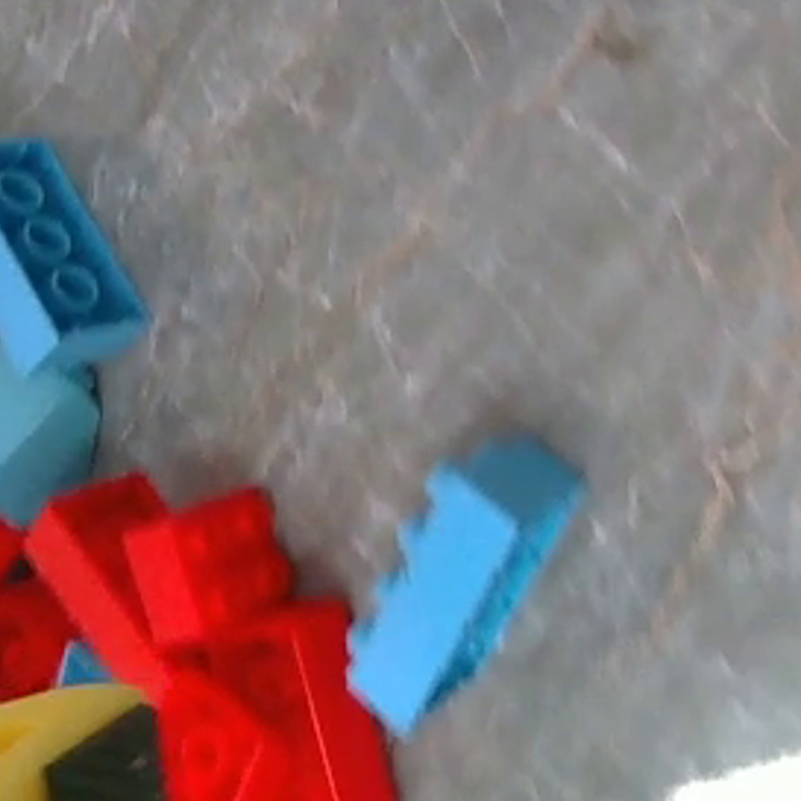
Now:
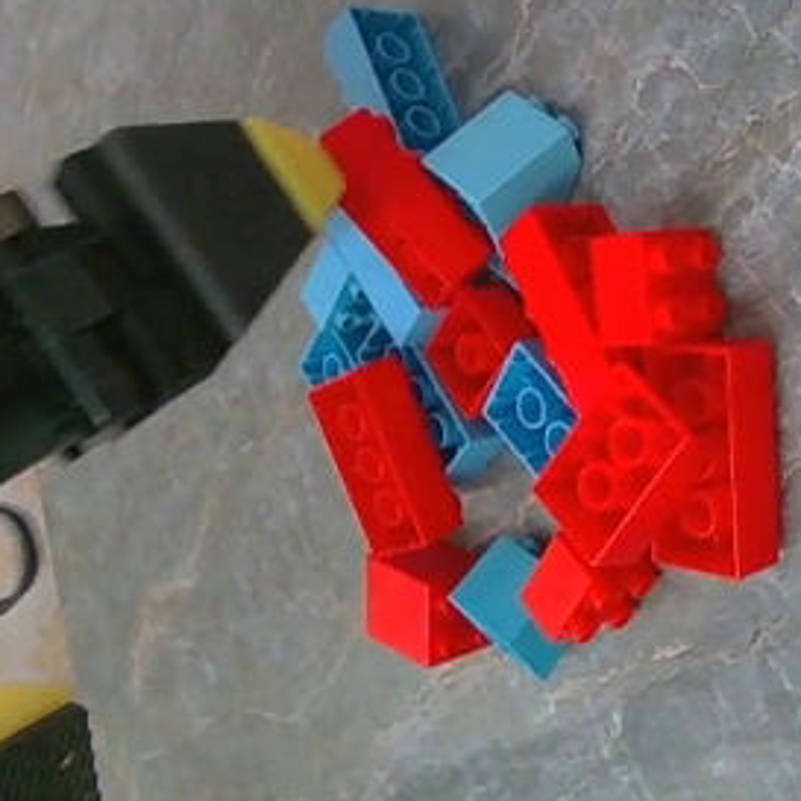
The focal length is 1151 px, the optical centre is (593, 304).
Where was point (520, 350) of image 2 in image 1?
[73, 654]
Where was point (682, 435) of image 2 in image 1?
[257, 739]
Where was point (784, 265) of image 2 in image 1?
[341, 515]
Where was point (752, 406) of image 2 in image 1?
[334, 676]
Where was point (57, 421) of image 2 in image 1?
moved
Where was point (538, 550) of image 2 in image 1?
out of view
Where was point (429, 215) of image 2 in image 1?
out of view
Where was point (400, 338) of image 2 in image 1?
out of view
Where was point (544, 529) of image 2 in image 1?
out of view
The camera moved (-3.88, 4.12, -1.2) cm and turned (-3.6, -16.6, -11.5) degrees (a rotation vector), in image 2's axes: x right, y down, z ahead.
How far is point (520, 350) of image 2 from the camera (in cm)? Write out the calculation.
Match in image 1: (73, 654)
Lens distortion: small
Corrected for the turn = (73, 654) rotated by (3.6, 16.6, 11.5) degrees = (395, 482)
Disparity in y = 482 - 350 = 132 px
Pixels from centre = 482 - 304 = 178 px
Depth = (focal length * move down - pixels from centre * move ahead) / disparity = (1151 * 4.12 - 178 * (-1.2)) / 132 = (4742.12 - (-213.6)) / 132 = 4955.72 / 132 = 37.5 cm
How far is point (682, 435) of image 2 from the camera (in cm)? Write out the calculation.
Match in image 1: (257, 739)
Lens distortion: small
Corrected for the turn = (257, 739) rotated by (3.6, 16.6, 11.5) degrees = (534, 601)
Disparity in y = 601 - 435 = 166 px
Pixels from centre = 601 - 304 = 297 px
Depth = (focal length * move down - pixels from centre * move ahead) / disparity = (1151 * 4.12 - 297 * (-1.2)) / 166 = (4742.12 - (-356.4)) / 166 = 5098.52 / 166 = 30.7 cm
